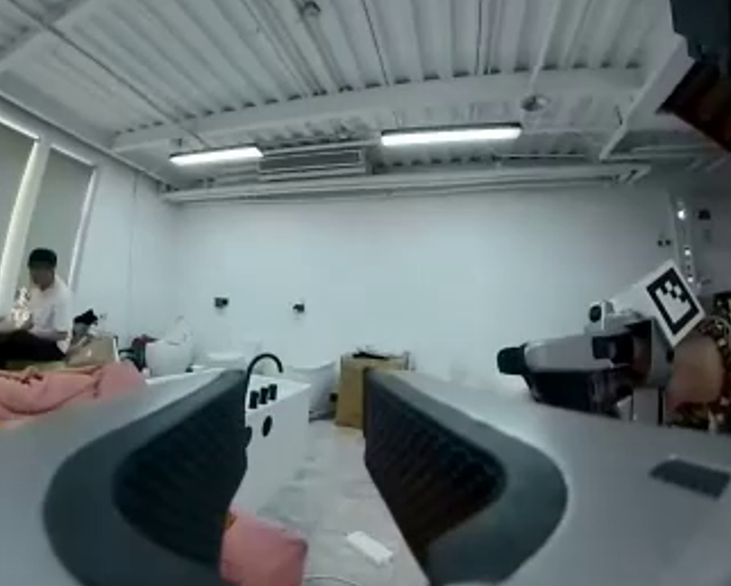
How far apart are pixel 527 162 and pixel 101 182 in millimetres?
5361

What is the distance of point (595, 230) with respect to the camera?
3.72m

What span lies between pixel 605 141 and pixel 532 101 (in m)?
1.75

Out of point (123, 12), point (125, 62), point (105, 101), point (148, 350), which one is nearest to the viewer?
point (123, 12)

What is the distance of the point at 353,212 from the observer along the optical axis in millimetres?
4237

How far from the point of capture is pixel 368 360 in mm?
3303

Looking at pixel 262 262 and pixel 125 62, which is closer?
pixel 125 62

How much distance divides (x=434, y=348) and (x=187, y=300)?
3.40m

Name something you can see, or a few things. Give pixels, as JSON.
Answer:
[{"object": "pink armchair", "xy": [259, 578]}]

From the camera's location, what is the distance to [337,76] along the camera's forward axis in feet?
8.03

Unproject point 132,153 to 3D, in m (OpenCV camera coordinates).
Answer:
(-3.017, -1.725, 3.546)

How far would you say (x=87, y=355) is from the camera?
2.25 meters

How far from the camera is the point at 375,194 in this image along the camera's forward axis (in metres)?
4.18

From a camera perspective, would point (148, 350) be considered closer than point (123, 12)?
No

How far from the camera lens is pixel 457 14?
1827mm

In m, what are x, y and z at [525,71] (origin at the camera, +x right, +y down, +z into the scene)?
(1.387, -1.707, 2.365)

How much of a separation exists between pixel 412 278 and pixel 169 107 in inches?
129.56

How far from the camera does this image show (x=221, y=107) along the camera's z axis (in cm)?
282.8
